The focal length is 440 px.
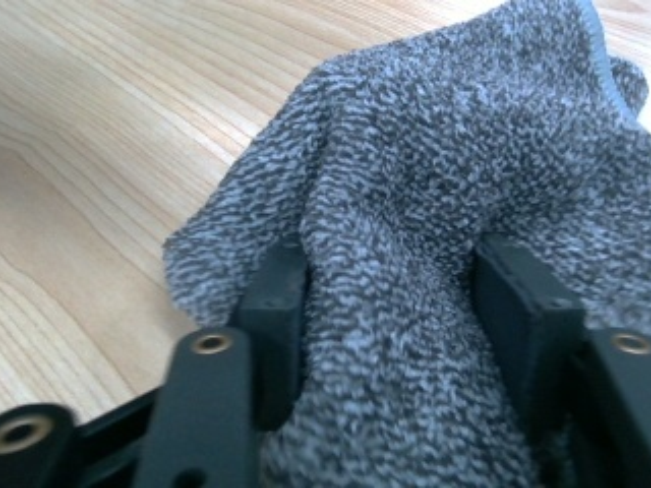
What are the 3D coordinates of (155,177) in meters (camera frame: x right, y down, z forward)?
(-0.053, -0.021, 0.143)

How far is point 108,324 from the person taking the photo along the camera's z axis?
11.8 cm

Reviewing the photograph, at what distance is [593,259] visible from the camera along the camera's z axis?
8.7 centimetres

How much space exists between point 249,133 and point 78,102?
0.066 metres

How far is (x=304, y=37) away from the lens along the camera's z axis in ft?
0.590

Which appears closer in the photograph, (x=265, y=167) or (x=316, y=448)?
(x=316, y=448)

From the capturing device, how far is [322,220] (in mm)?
85

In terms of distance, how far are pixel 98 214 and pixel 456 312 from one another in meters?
0.110

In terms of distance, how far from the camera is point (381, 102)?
88mm

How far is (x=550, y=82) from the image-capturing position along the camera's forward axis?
3.85 inches

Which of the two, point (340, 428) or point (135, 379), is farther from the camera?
point (135, 379)

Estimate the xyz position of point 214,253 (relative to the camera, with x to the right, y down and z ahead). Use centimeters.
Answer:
(-2.3, 0.2, 9.4)

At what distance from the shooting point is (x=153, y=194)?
0.460ft

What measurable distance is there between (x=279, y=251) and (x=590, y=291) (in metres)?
0.063

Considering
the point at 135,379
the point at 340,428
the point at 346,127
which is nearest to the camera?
the point at 340,428

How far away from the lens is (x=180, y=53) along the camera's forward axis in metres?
0.178

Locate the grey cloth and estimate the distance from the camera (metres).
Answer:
(495, 184), 0.089 metres

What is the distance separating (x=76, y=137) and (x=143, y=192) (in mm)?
38
